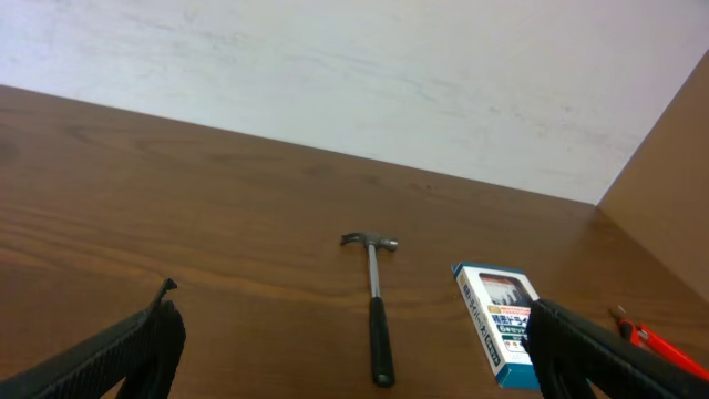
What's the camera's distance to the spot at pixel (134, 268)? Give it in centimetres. 31.1 centimetres
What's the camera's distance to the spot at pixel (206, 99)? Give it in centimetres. 57.1 centimetres
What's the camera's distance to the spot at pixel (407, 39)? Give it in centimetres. 53.6 centimetres
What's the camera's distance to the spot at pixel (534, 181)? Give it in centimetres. 66.5 centimetres
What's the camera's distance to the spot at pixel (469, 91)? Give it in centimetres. 57.8 centimetres
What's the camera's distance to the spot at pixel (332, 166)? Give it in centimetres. 57.4 centimetres
